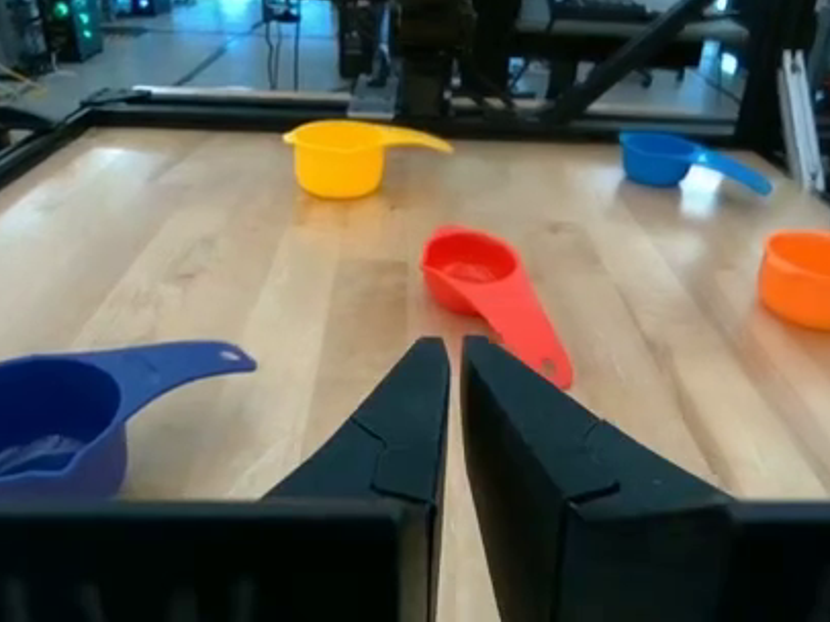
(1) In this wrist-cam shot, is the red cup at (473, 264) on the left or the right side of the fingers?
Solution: right
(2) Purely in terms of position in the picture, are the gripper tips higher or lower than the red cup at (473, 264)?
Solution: lower
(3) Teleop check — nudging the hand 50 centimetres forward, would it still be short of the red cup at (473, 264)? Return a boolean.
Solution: false
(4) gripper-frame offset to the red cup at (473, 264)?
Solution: right 4.0 centimetres, down 9.9 centimetres, forward 31.9 centimetres
